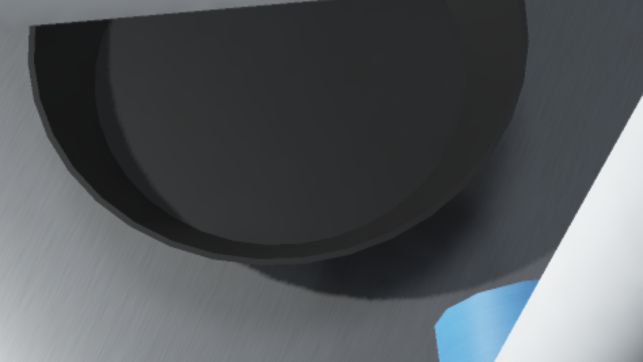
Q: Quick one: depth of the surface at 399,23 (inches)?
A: 35.9
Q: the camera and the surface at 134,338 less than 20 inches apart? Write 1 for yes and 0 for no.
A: 0
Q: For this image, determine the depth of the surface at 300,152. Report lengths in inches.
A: 34.8
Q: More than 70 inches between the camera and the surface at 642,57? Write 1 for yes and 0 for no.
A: 0
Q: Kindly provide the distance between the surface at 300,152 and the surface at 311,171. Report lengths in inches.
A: 0.5
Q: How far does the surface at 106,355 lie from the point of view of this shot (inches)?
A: 33.3
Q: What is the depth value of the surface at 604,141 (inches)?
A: 34.9
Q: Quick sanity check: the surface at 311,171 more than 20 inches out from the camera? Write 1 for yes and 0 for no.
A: 1
